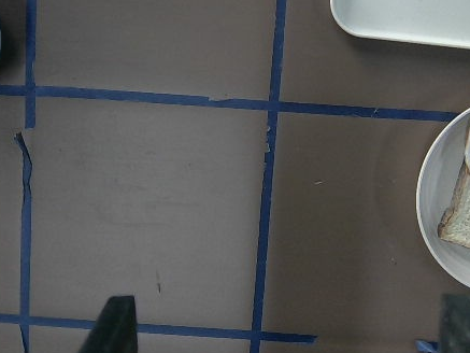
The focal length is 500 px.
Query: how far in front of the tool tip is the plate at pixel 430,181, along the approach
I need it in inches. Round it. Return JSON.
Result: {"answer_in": 13}
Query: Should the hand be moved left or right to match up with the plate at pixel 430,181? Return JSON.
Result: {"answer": "right"}
